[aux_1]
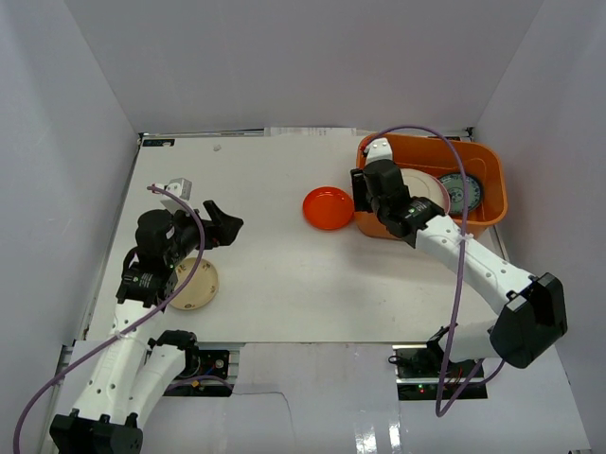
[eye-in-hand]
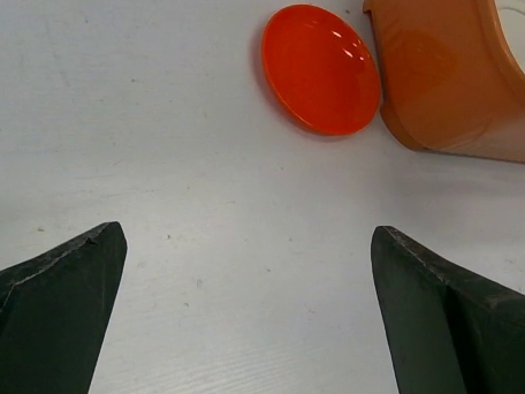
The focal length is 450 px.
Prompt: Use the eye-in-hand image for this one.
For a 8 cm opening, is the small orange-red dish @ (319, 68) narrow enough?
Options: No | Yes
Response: No

